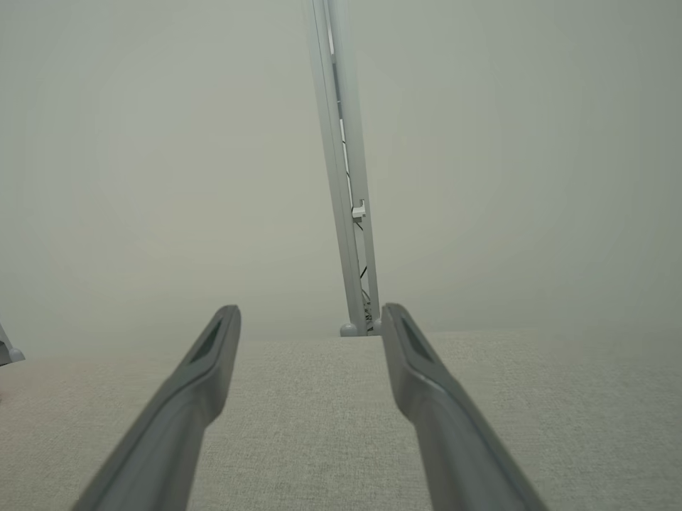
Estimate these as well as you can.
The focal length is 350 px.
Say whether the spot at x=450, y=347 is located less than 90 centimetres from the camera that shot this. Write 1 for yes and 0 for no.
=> 1
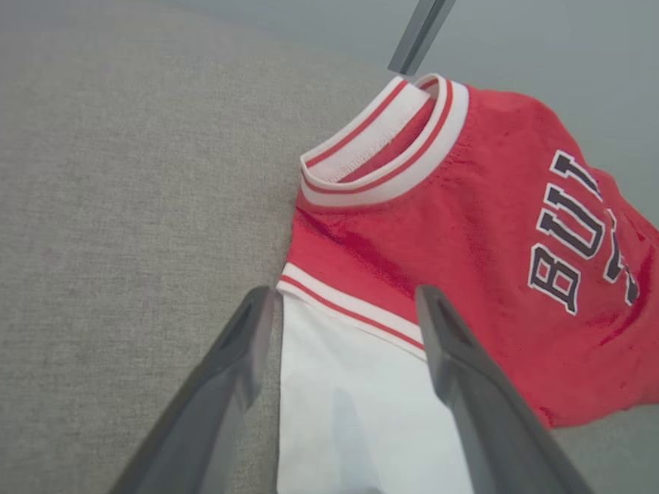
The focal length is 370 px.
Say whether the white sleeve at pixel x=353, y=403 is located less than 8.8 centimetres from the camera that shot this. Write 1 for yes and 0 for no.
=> 0
